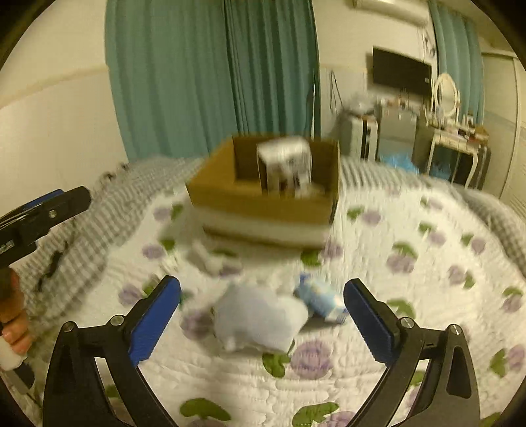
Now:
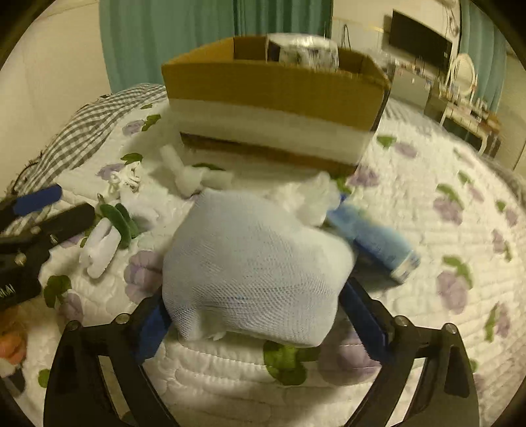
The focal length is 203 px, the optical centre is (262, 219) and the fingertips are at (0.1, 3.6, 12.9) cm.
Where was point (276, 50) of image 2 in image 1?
[264, 166]
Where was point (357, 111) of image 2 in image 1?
[317, 218]
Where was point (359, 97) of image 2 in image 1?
[317, 210]
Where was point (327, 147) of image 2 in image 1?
[301, 237]
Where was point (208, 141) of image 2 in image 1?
[222, 232]
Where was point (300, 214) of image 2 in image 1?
[280, 289]
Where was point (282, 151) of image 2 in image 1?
[272, 241]
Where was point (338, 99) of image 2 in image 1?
[303, 213]
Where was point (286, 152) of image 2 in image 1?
[275, 241]
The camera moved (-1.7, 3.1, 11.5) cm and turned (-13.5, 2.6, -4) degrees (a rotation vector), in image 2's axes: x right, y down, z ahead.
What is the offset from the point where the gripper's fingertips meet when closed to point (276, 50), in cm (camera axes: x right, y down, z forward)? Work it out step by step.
Same point in image 1: (264, 166)
Lens distortion: too large to triangulate
Depth by eye ≈ 16.1 cm
Right of the camera ≈ 1.5 cm
Down from the camera ≈ -18.2 cm
Offset = (right, down, depth) - fingertips = (1.5, -18.2, 16.1) - (0.1, 3.6, 12.9) = (1.4, -21.8, 3.2) cm
If I closed now, would that point be between the fingertips? no
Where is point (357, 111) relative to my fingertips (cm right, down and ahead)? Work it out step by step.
Same point in image 1: (317, 218)
Lens distortion: too large to triangulate
Depth by eye ≈ 13.5 cm
Right of the camera ≈ 7.7 cm
Down from the camera ≈ -8.8 cm
Offset = (right, down, depth) - fingertips = (7.7, -8.8, 13.5) - (0.1, 3.6, 12.9) = (7.6, -12.4, 0.6) cm
If I closed now, would that point be between the fingertips? no
